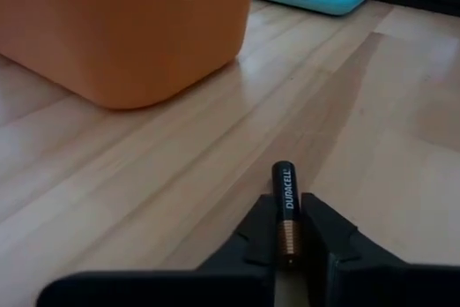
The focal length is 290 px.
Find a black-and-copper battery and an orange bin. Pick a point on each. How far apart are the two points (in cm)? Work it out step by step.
Black-and-copper battery: pixel (285, 187), depth ≈ 10.3 cm
Orange bin: pixel (124, 49), depth ≈ 12.2 cm
Offset in the image plane ≈ 8.8 cm
Depth offset = 12.2 - 10.3 = 1.9 cm
Straight-line distance = √(offset in the image plane² + depth offset²) = √(8.8² + 1.9²) = 9.0 cm
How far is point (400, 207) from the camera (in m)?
0.106
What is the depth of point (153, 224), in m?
0.097
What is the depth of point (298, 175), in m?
0.115
